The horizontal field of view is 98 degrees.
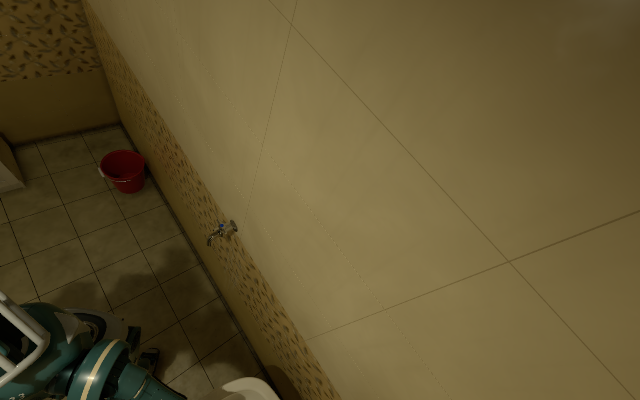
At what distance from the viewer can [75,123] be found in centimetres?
233.7

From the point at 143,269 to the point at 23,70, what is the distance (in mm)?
1526

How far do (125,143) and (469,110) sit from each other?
2926mm

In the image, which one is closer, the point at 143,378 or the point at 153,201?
the point at 143,378

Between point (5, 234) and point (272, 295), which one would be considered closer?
point (272, 295)

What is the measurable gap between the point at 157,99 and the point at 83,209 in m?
1.420

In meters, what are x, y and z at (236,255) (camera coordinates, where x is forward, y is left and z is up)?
(1.333, 0.395, -0.263)

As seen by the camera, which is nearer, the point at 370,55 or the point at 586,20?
the point at 586,20

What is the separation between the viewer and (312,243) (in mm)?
708

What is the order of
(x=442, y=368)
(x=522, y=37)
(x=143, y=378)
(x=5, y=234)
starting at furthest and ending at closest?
(x=5, y=234) → (x=143, y=378) → (x=442, y=368) → (x=522, y=37)

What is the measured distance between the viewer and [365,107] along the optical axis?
41.5 centimetres

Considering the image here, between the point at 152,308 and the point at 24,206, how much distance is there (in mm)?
1183

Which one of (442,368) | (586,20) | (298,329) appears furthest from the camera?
(298,329)

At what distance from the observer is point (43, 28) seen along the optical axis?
1750 millimetres

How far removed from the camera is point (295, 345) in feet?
3.868

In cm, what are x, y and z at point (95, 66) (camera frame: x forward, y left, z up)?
(209.1, 166.8, 99.2)

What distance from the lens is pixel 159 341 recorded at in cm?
185.9

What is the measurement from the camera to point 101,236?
81.31 inches

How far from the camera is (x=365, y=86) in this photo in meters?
0.400

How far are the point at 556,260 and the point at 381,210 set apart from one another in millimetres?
234

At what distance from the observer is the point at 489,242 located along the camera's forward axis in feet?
1.155

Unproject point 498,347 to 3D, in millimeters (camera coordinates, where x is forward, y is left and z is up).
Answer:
(404, -256, -212)

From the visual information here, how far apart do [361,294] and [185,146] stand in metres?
1.035
